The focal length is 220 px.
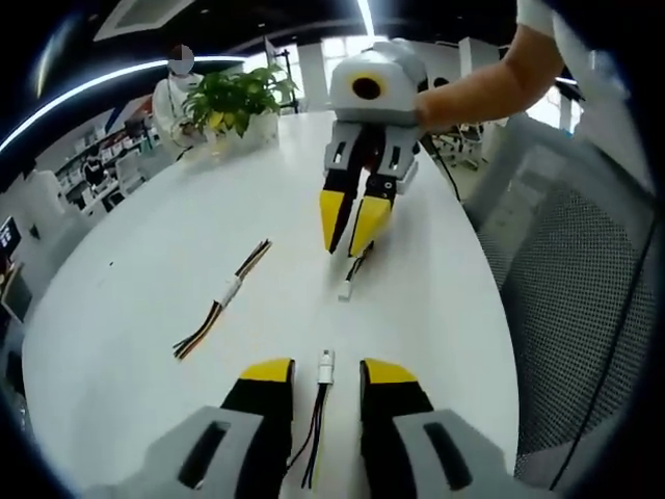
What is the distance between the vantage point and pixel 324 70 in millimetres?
3524

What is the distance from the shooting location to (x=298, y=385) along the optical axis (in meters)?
0.128

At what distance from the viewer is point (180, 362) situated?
0.139 metres

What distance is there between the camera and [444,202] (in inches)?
11.13

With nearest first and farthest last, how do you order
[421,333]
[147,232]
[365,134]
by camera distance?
[421,333], [365,134], [147,232]

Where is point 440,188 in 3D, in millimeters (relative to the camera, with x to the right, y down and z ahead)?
(179, -115, 316)

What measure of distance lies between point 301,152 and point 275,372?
0.543 m

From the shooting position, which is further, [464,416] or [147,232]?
[147,232]

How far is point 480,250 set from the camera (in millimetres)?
205

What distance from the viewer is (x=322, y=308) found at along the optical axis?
174 millimetres

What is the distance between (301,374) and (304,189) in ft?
0.922

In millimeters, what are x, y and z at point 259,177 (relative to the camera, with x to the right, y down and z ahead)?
(-150, -169, 418)

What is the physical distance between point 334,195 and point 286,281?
8.8 centimetres

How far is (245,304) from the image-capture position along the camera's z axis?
18.2 cm

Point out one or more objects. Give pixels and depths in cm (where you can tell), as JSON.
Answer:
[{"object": "white table", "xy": [145, 239], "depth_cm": 30.1}, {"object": "potted plant", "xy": [235, 99], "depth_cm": 47.6}, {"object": "person", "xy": [174, 99]}]

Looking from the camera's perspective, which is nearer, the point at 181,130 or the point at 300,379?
the point at 300,379

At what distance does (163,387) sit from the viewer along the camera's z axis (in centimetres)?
11.9

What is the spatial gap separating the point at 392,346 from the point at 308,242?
14.2cm
